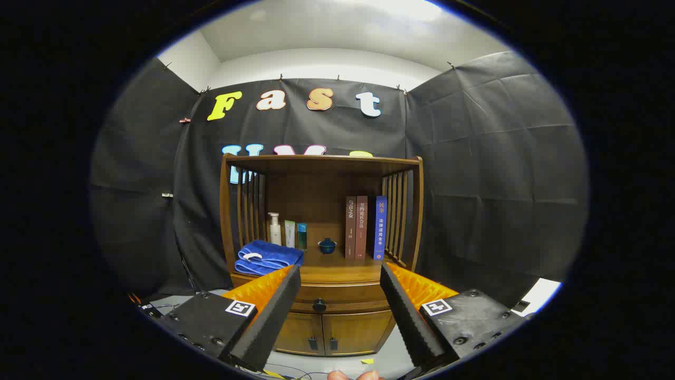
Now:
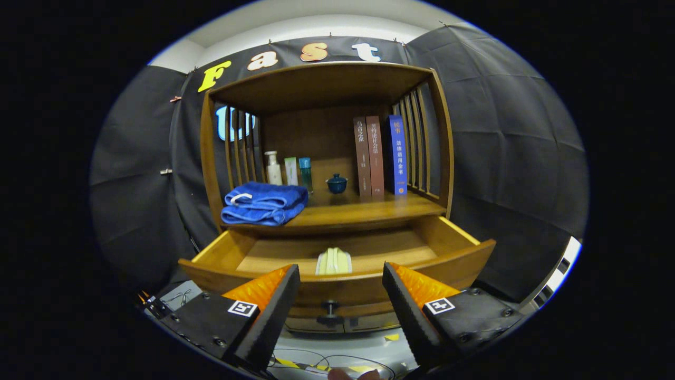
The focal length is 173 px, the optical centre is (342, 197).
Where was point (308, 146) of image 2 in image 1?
[305, 209]
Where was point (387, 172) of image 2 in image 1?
[369, 243]
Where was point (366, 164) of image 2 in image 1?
[353, 236]
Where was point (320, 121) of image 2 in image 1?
[318, 187]
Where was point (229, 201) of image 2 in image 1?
[241, 256]
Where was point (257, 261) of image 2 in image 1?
hidden
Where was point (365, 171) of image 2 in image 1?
[351, 241]
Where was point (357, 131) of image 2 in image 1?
[348, 208]
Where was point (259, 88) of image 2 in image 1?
[271, 162]
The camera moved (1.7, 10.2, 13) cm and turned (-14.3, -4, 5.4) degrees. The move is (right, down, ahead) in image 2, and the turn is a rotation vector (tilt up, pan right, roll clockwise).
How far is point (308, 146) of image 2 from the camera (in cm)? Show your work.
Same point in image 1: (305, 209)
Lens distortion: too large to triangulate
Depth by eye ~ 61.4 cm
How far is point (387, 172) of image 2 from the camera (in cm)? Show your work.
Same point in image 1: (369, 243)
Lens distortion: too large to triangulate
Depth by eye ~ 52.4 cm
